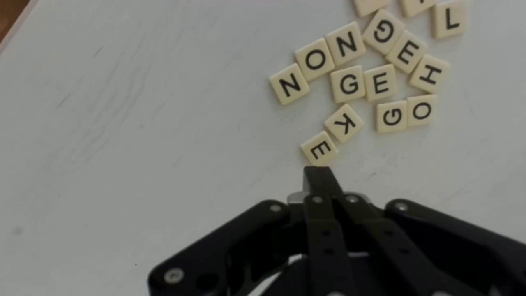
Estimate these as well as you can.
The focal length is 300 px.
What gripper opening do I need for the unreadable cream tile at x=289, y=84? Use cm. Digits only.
1.9
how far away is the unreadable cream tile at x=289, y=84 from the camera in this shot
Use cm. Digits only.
17.9
